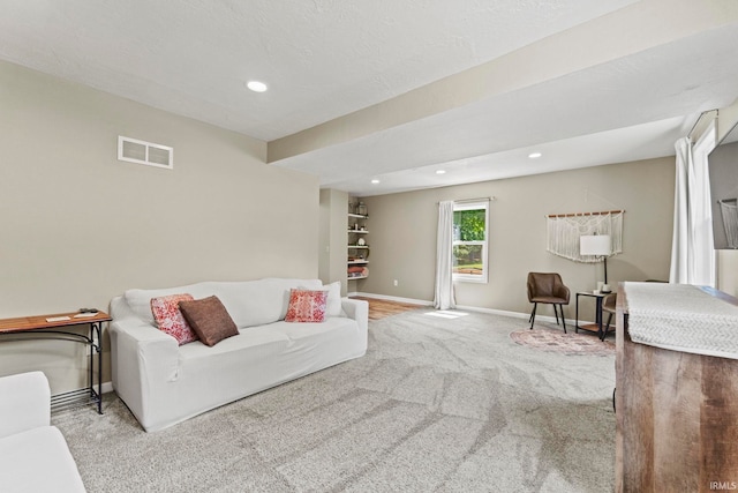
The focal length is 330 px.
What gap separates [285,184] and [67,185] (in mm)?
2068

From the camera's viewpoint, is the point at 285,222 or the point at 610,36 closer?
the point at 610,36

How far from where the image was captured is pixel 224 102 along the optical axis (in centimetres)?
289

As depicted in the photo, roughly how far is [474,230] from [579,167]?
198 centimetres

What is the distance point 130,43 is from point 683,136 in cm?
511

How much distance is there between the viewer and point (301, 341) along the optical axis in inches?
116

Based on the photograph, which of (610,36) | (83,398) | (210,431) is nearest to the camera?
(610,36)

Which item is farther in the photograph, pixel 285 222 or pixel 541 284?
pixel 541 284

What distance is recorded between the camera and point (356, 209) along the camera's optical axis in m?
7.93

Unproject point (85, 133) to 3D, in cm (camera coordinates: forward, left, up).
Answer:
(266, 227, 91)

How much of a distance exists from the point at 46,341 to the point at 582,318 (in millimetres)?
6304

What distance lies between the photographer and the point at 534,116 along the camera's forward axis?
97.7 inches

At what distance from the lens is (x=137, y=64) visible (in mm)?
2311

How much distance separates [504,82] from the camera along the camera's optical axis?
214cm

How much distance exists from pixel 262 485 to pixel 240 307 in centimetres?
181

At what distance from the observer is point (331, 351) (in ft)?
10.6

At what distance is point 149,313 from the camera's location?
2.69 m

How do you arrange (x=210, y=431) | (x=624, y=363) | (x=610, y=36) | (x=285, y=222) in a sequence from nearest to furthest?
(x=624, y=363) → (x=610, y=36) → (x=210, y=431) → (x=285, y=222)

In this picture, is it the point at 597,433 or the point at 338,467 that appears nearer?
the point at 338,467

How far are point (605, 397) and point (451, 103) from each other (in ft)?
8.52

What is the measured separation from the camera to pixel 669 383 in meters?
1.20

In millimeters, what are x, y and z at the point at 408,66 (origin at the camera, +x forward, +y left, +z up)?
(2283, -273, 1236)

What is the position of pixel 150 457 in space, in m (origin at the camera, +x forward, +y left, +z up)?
(1.84, 1.21, -1.17)
